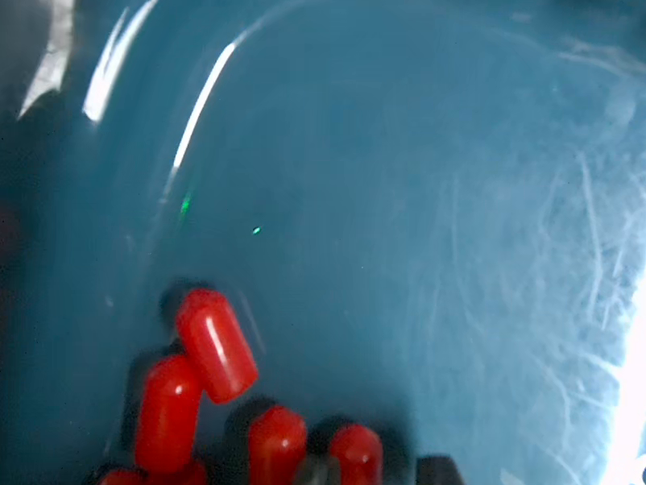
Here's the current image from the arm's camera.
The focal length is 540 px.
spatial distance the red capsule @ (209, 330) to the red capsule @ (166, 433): 1.7 centimeters
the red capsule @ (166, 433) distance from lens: 8.9 centimeters
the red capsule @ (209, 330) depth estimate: 8.9 centimeters
